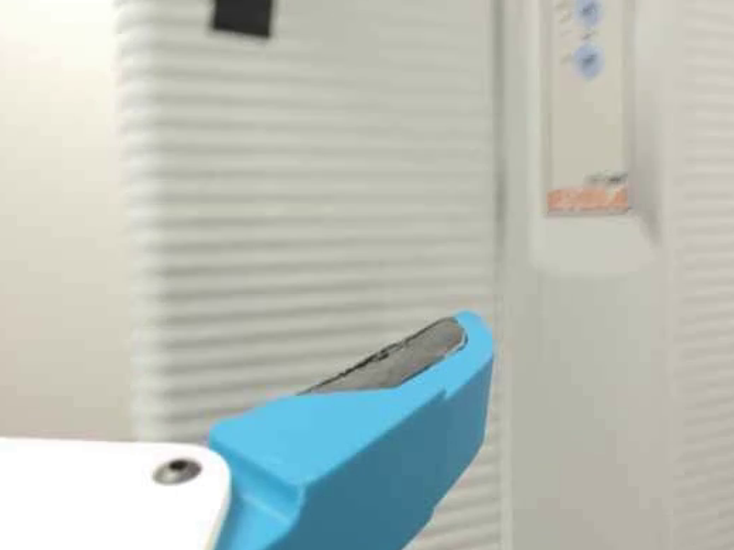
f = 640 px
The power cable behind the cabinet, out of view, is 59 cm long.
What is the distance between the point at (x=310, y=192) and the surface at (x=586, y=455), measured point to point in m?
0.136 metres
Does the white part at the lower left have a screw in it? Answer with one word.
Yes
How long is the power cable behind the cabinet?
The power cable is 59 cm long.
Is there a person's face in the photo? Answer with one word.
No
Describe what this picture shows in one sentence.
A blue gripper finger with a dark grey pad sticks out in front of a blurry, pale ribbed surface, with a narrow panel with blue markings and an orange strip at the upper right.
